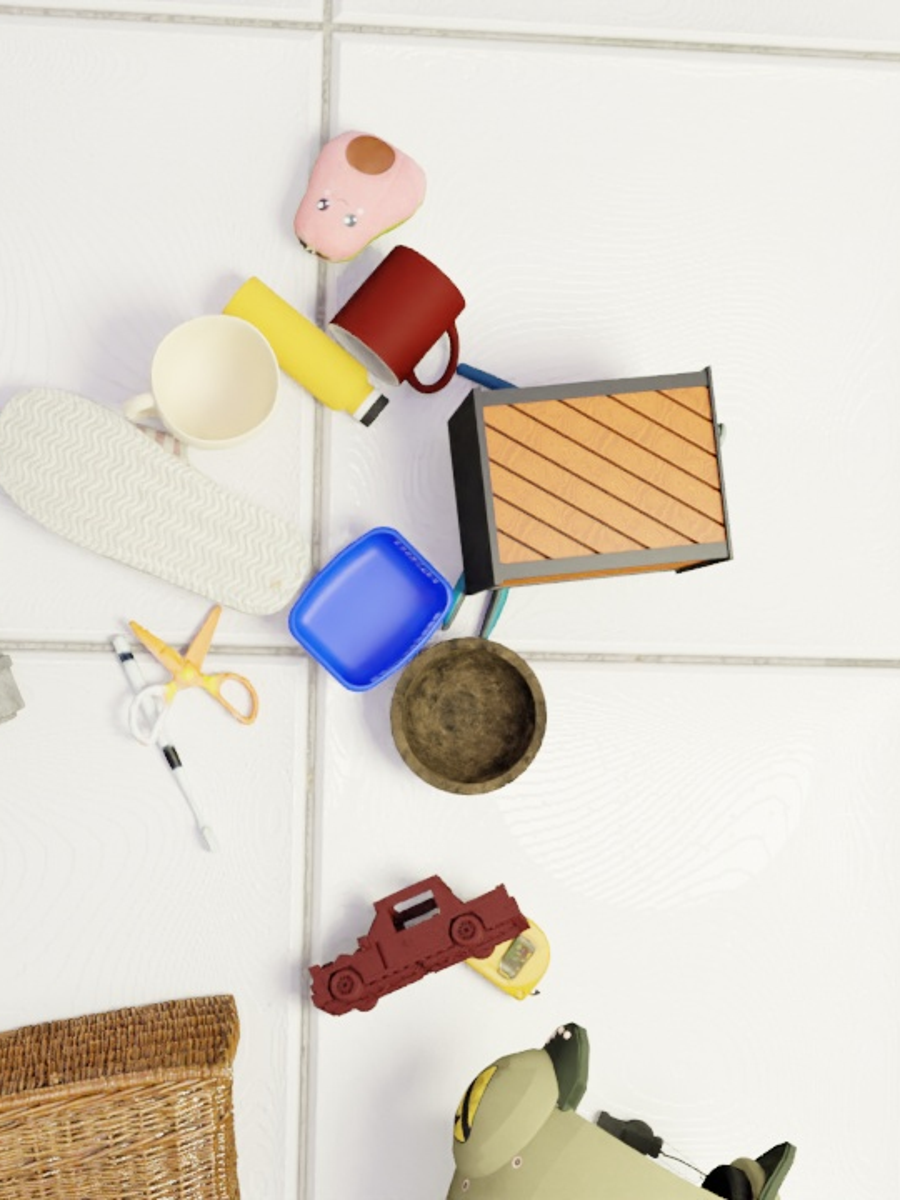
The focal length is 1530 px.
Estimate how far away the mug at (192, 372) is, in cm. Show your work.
Edge pixels: (245, 321), (178, 442)
Actual size across the view ≈ 10.6 cm
Apparent size = √((245 - 178)² + (442 - 321)²) = 138 px
Depth = focal length × actual size / apparent size = 1530 × 10.6 / 138 = 117.5 cm
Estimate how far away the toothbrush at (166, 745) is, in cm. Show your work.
Edge pixels: (125, 635), (205, 851)
Actual size across the view ≈ 18.0 cm
Apparent size = √((205 - 125)² + (851 - 635)²) = 230 px
Depth = focal length × actual size / apparent size = 1530 × 18.0 / 230 = 119.7 cm
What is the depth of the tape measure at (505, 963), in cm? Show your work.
Edge pixels: (479, 975), (546, 934)
Actual size across the view ≈ 6.2 cm
Apparent size = √((546 - 479)² + (975 - 934)²) = 79 px
Depth = focal length × actual size / apparent size = 1530 × 6.2 / 79 = 120.1 cm
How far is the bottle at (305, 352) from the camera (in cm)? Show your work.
Edge pixels: (233, 294), (379, 415)
Actual size across the view ≈ 14.8 cm
Apparent size = √((379 - 233)² + (415 - 294)²) = 190 px
Depth = focal length × actual size / apparent size = 1530 × 14.8 / 190 = 119.2 cm
